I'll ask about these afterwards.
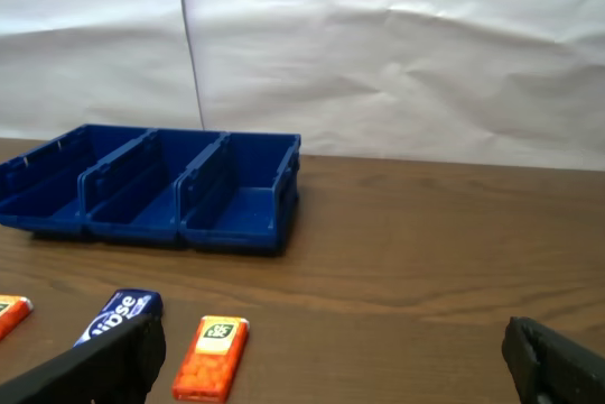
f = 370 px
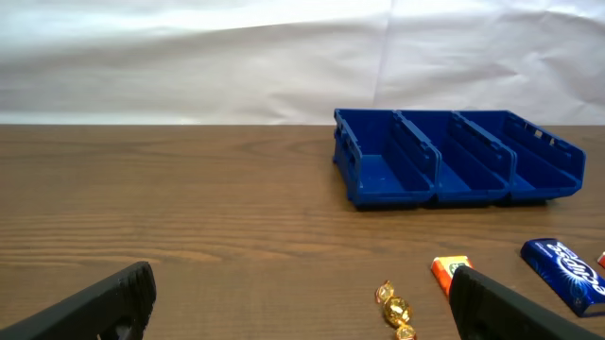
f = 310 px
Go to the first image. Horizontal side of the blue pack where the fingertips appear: right
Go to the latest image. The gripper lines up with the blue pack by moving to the right.
